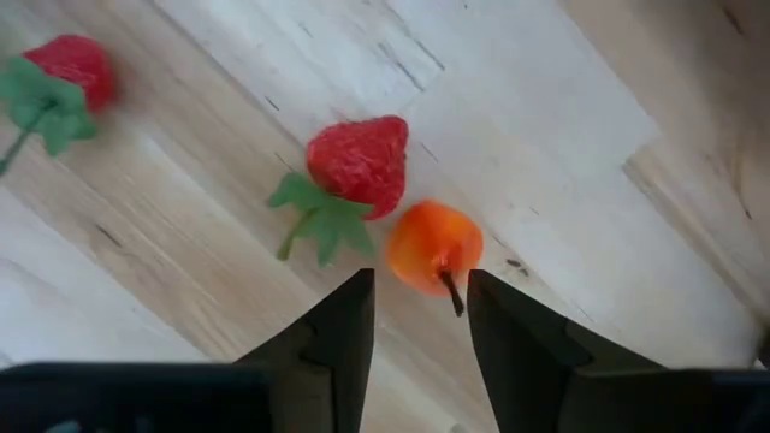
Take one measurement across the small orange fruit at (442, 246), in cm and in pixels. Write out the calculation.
Real size ≈ 3.0 cm
Edge pixels: (415, 289), (463, 213)
Apparent size = sqrt((463 - 415)^2 + (289 - 213)^2) = 90 px
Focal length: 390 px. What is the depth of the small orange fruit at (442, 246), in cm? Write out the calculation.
Depth = focal length * real size / apparent size = 390 * 3.0 / 90 = 13.0 cm
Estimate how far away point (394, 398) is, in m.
0.148
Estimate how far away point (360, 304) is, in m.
0.081
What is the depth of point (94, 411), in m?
0.037
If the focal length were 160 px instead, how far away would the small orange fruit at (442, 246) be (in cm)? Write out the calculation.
Depth = focal length * real size / apparent size = 160 * 3.0 / 90 = 5.3 cm
